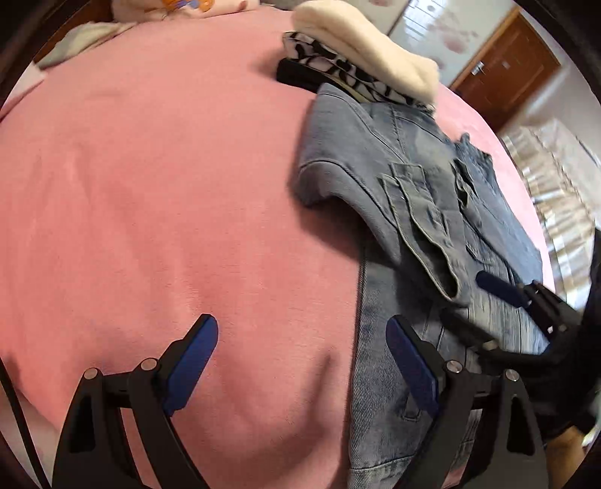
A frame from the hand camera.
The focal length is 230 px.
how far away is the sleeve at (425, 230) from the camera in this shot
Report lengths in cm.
From the lens, the sleeve at (425, 230) is about 18.3 cm away.
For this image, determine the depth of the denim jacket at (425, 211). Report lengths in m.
The denim jacket at (425, 211) has a depth from the camera of 0.197 m.
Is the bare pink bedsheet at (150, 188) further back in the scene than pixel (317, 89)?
No
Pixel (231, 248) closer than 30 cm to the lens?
Yes
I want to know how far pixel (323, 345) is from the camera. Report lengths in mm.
Pixel (323, 345) has a depth from the camera of 155 mm.
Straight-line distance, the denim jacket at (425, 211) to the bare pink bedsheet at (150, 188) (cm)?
distance from the denim jacket at (425, 211) to the bare pink bedsheet at (150, 188) is roughly 25.0 cm
